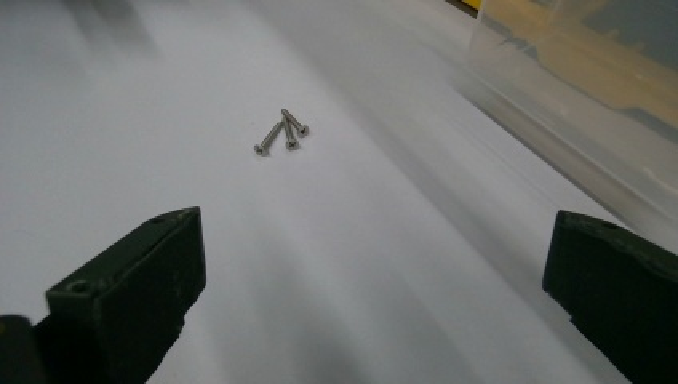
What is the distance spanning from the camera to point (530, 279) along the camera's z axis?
0.462ft

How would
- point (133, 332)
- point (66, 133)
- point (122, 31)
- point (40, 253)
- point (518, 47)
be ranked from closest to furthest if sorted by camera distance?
point (133, 332), point (40, 253), point (66, 133), point (518, 47), point (122, 31)

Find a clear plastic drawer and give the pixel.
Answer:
(576,87)

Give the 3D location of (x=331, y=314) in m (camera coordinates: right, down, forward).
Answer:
(-0.003, 0.047, 0.134)

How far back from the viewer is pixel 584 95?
0.198 meters

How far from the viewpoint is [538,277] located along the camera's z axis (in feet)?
0.463

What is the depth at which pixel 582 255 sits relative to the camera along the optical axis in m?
0.077

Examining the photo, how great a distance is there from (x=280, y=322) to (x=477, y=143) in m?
0.130

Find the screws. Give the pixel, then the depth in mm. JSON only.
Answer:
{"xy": [291, 143], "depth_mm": 180}

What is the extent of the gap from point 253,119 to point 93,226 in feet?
0.306

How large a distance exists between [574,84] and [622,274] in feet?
0.568

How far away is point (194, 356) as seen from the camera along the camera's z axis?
127 millimetres

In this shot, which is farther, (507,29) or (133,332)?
(507,29)

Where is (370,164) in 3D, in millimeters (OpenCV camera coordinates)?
(16, -14, 175)

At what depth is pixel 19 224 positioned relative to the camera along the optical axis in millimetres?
160

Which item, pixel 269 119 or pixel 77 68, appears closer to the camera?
pixel 269 119

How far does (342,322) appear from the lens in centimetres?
13.3

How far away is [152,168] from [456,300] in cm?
15.6

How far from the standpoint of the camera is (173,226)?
0.076m
